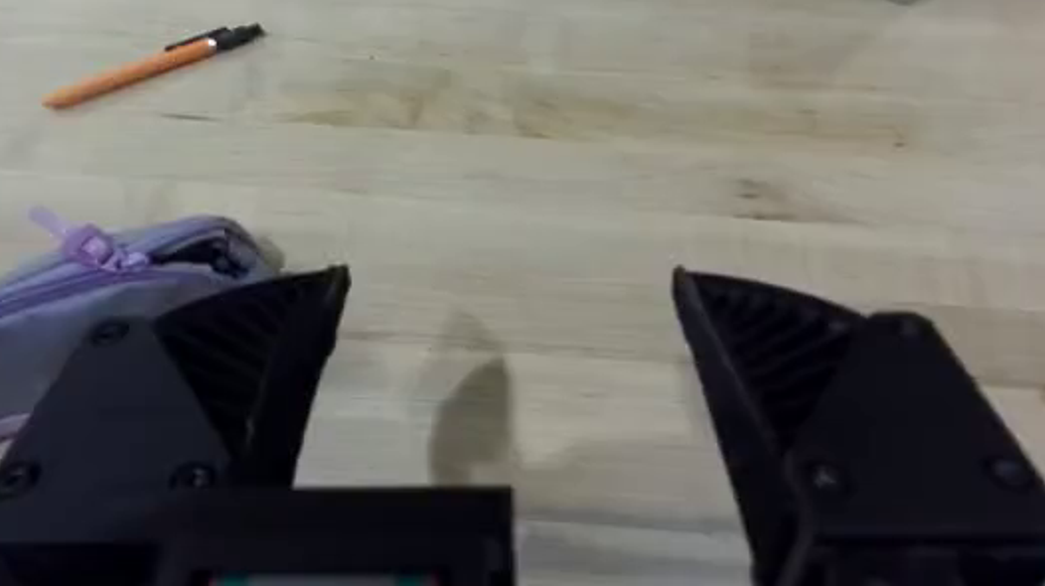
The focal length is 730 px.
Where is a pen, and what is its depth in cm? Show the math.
Location: (153, 64)
Edges: (42, 103), (261, 26)
Apparent span = √((261 − 42)² + (103 − 26)²) = 232 px
Actual span ≈ 14.9 cm
Depth = focal length × actual span / apparent span = 730 × 14.9 / 232 = 46.9 cm
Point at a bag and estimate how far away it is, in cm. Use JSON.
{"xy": [48, 338], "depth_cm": 34.5}
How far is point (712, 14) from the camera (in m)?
0.497
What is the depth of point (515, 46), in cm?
49.0
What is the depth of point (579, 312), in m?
0.431
